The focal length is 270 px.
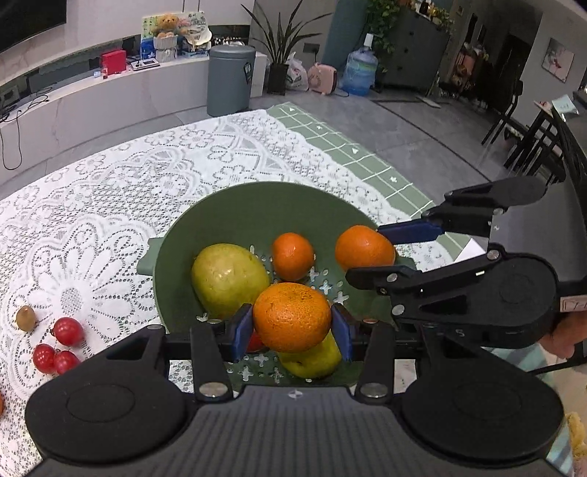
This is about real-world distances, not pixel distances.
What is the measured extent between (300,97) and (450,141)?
1259 mm

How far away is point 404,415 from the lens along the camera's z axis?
1.94 inches

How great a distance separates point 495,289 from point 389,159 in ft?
4.718

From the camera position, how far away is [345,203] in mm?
260

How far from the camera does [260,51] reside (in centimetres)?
154.9

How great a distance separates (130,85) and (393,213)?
141.7cm

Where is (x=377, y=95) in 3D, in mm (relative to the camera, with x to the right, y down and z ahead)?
(766, -1387, 2196)

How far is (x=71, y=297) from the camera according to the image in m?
0.218

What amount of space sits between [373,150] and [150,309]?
56.69 inches

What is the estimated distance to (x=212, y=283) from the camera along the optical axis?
210 millimetres

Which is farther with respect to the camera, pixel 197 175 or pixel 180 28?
pixel 180 28

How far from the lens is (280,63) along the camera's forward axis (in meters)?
1.590

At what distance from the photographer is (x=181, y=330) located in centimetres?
17.2

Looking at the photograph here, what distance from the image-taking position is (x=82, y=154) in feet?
3.329

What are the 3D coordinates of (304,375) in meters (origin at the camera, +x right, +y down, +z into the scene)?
(0.007, 0.100, 0.194)

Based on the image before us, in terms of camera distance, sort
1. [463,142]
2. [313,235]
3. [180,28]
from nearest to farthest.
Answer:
[313,235] < [180,28] < [463,142]

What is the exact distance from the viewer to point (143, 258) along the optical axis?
180mm

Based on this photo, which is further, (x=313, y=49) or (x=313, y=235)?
(x=313, y=49)

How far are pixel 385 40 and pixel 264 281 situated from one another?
2608 mm

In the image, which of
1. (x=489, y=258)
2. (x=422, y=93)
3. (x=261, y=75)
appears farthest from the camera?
(x=422, y=93)

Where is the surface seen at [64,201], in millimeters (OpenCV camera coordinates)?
(-349, -66, 300)

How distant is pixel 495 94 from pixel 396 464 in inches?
222.67

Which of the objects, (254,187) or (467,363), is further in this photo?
(254,187)
